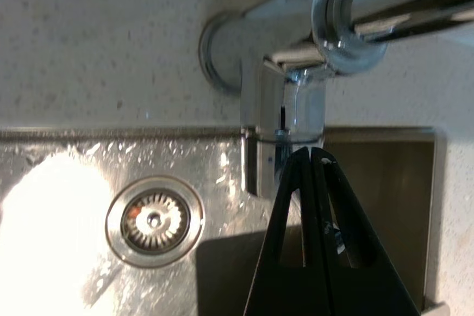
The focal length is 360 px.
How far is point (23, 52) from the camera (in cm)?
16.0
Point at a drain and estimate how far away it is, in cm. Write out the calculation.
Position in the image: (154, 221)
Endpoints: (106, 222), (203, 222)
Size in the image = 203 − 106 = 97 px
Actual size ≈ 10.9 cm
Distance from the camera = focal length × actual size ÷ size in the image = 360 × 10.9 ÷ 97 = 40.5 cm
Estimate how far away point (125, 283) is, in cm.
40.3
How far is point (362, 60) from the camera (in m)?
0.134
